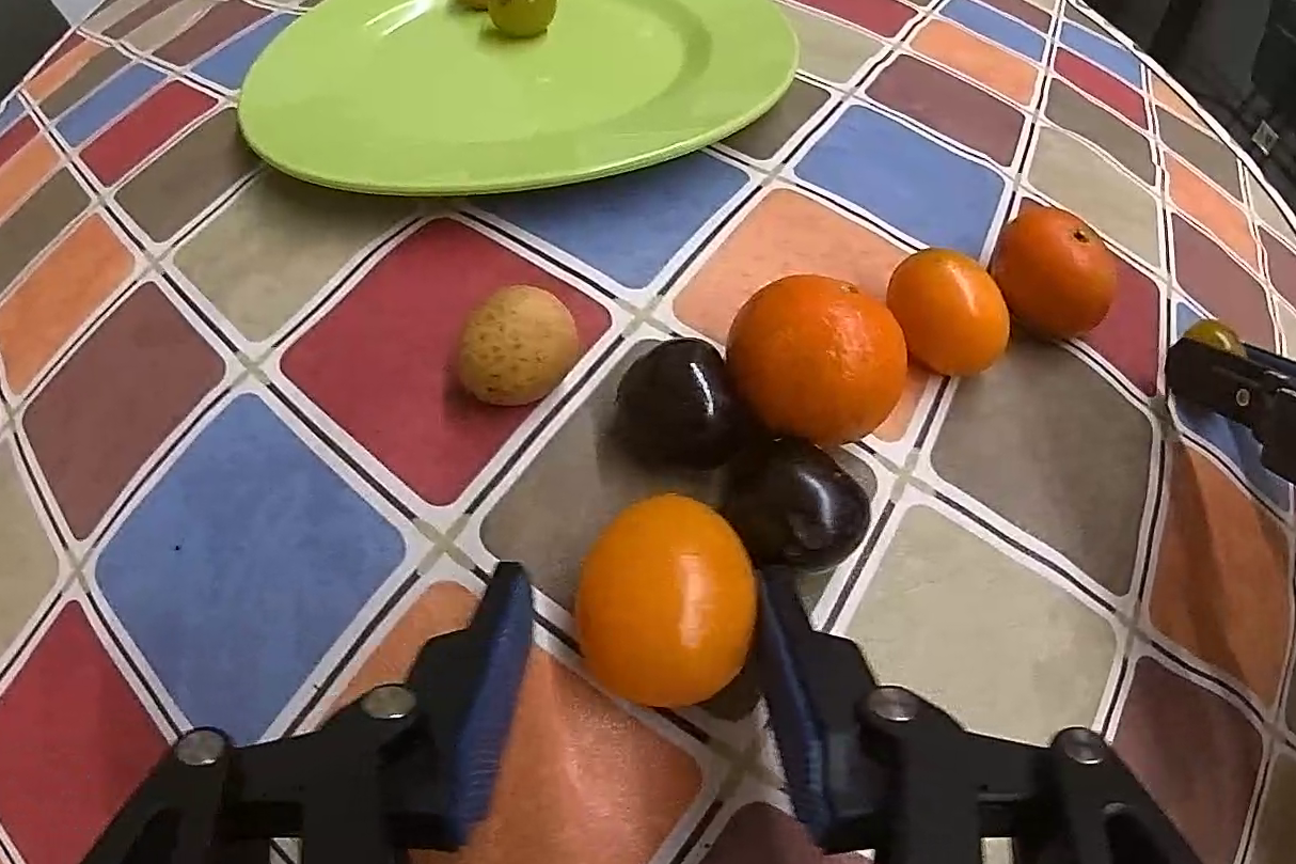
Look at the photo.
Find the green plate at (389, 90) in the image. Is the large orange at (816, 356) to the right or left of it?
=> right
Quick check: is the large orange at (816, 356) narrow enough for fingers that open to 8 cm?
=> Yes.
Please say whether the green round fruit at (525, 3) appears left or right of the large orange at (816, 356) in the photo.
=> left
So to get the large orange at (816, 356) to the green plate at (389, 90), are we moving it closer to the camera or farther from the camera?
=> farther
